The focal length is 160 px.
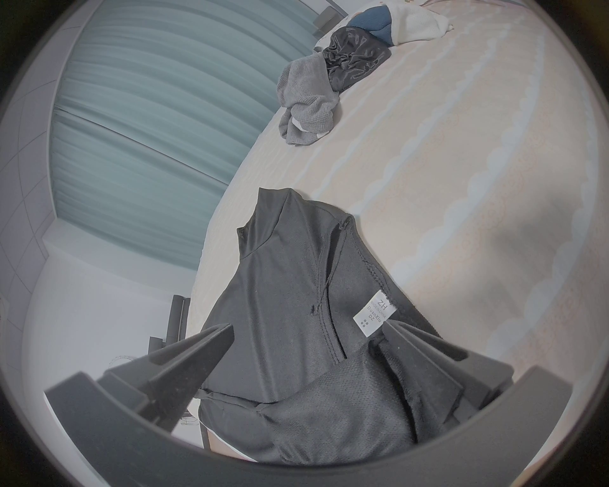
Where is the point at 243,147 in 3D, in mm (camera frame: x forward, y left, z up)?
(1274, 538, 850)

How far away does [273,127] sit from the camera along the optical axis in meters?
0.684

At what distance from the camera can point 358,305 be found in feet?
0.411

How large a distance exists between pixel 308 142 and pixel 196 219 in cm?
187.4

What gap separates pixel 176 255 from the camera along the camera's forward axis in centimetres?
198.7

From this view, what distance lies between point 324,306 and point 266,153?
1.904 ft

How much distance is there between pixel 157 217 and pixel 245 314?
2075 mm

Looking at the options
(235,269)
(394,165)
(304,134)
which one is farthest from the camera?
(235,269)

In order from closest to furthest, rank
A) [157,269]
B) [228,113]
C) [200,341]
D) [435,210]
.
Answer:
[200,341] < [435,210] < [228,113] < [157,269]

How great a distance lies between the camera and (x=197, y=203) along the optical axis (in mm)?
1540

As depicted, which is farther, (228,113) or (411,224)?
(228,113)

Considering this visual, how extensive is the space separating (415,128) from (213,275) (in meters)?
0.673

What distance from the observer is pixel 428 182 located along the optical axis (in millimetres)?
110

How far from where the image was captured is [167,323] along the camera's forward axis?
5.358ft

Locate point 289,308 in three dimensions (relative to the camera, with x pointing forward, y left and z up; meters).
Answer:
(0.184, 0.017, -0.076)

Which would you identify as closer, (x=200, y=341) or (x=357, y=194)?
(x=200, y=341)

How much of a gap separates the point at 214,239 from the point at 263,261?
676 millimetres

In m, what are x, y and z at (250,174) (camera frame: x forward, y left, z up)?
(0.634, 0.222, 0.286)

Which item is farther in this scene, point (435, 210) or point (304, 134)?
point (304, 134)

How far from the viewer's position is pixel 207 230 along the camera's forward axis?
1.383m

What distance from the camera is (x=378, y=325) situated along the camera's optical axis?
0.108 m

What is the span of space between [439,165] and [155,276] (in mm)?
2797

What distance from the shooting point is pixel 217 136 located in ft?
3.733
